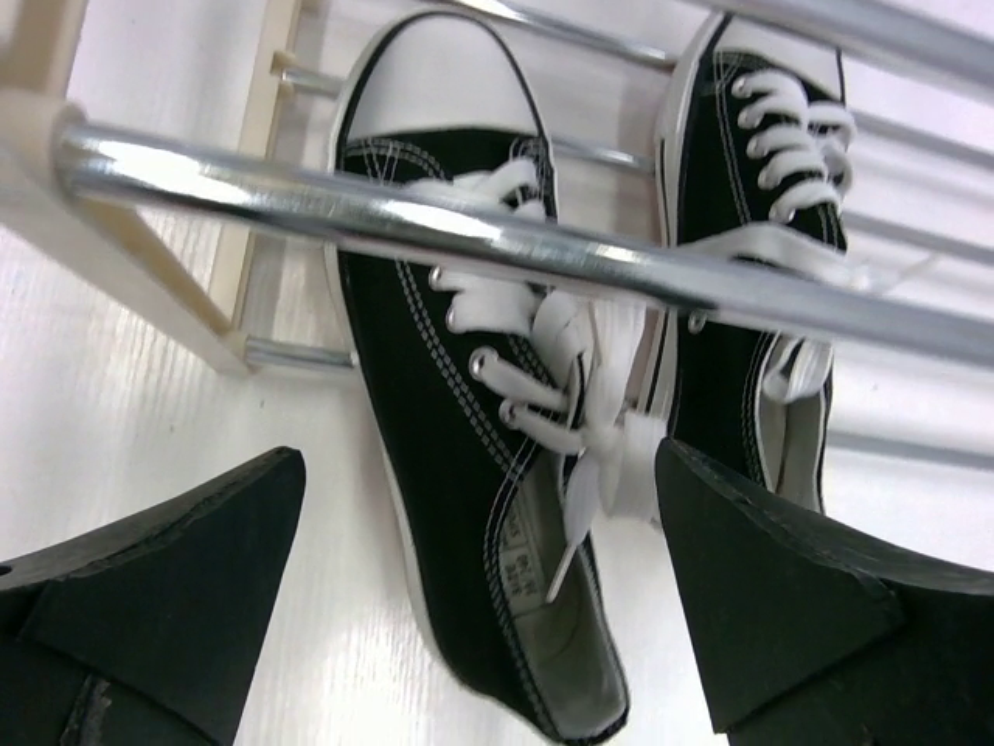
For the fingers to line up with the thin rod at (101, 162), the hand should shift 4.6 centimeters to the left.
Measured from the camera, the thin rod at (101, 162) is 7.8 centimeters away.
